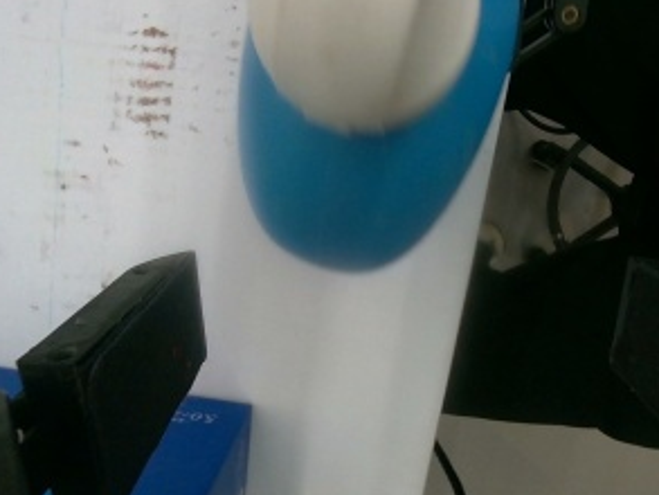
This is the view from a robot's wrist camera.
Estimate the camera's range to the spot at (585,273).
~44.7 cm
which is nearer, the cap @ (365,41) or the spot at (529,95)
the cap @ (365,41)
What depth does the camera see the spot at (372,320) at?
~35.3 cm
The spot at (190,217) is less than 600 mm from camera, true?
yes
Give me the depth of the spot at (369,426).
~36.7 cm
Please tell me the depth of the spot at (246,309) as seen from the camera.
~35.8 cm
